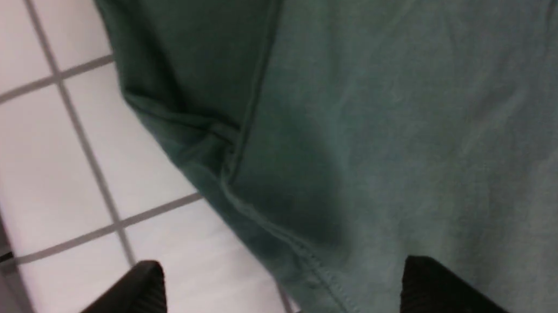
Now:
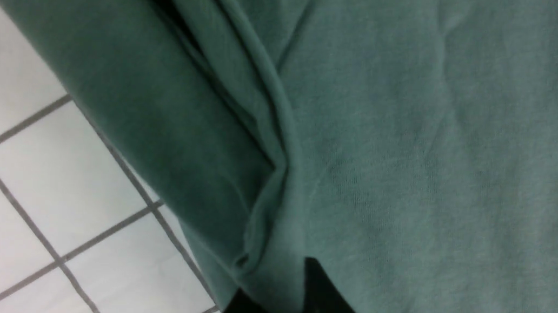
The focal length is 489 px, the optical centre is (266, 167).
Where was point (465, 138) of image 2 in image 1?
out of view
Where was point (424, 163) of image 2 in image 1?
out of view
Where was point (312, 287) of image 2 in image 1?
on the gripper
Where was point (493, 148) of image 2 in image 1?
out of view
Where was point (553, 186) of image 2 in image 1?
out of view
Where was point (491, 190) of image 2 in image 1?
out of view
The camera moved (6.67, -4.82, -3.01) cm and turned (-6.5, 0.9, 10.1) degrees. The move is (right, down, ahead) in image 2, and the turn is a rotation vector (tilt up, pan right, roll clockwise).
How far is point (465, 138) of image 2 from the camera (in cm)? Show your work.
Match in image 1: out of view, so can't triangulate
Estimated depth: about 18.7 cm
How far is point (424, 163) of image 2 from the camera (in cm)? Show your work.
Match in image 1: out of view, so can't triangulate
Estimated depth: about 18.8 cm
